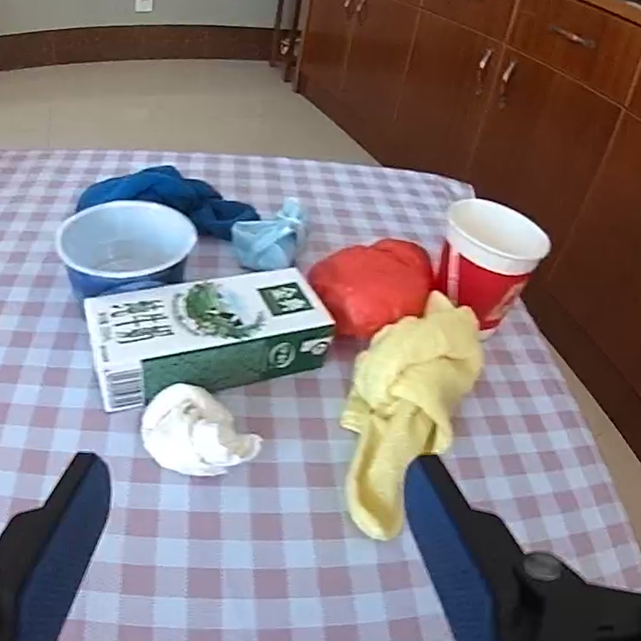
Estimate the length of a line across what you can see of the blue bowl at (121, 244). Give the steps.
Actual size ≈ 8.4 cm
Edge pixels: (61, 257), (195, 233)
Size in pixels = √((195 − 61)² + (257 − 233)²) = 136 px
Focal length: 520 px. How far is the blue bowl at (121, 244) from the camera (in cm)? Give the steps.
Distance = focal length × actual size / size in pixels = 520 × 8.4 / 136 = 32.1 cm
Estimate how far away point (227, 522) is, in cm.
23.1
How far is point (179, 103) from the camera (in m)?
1.91
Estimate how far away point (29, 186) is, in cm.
44.0
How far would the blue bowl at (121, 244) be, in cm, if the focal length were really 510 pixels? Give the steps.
Distance = focal length × actual size / size in pixels = 510 × 8.4 / 136 = 31.5 cm
